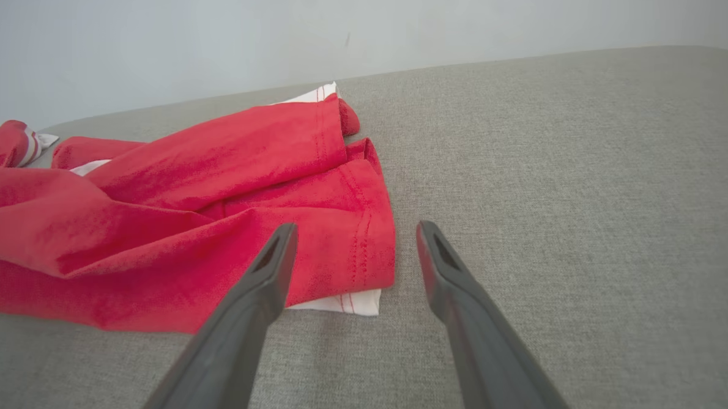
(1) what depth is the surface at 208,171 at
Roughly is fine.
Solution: The depth is 0.21 m.
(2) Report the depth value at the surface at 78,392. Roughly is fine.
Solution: The camera is 0.15 m from the surface at 78,392.
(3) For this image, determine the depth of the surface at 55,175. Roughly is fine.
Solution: About 0.19 m.
